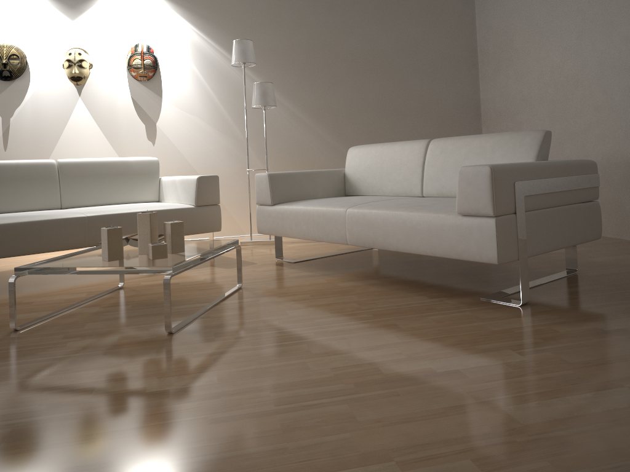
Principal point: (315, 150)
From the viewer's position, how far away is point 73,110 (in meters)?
4.61

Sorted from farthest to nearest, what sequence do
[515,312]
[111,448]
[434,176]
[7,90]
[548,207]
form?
1. [7,90]
2. [434,176]
3. [548,207]
4. [515,312]
5. [111,448]

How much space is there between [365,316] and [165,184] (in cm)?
234

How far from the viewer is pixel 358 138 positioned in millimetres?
5181

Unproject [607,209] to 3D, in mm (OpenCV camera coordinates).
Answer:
(2104, 427, 3875)

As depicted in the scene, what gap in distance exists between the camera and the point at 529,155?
267 cm

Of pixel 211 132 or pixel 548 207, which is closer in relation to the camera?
pixel 548 207

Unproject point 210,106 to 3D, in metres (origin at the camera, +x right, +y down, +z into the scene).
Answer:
(-0.94, -0.40, 4.88)

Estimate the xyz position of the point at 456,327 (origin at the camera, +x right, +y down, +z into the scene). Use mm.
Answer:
(508, 641, 1939)

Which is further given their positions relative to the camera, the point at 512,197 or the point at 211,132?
the point at 211,132

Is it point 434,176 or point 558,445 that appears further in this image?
point 434,176

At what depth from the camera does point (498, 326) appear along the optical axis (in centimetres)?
193

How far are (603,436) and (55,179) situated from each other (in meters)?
3.49

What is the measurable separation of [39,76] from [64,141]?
0.59 metres

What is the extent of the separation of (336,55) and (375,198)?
7.81 feet

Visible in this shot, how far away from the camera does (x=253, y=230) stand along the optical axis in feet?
16.1

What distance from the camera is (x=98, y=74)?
4.67 meters

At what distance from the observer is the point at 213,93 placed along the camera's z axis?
4887 mm

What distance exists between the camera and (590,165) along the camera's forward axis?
8.55ft

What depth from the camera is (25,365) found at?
68.9 inches

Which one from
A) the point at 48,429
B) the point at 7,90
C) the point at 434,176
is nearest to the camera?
the point at 48,429

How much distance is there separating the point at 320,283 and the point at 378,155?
1.06 metres

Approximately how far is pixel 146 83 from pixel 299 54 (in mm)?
1413
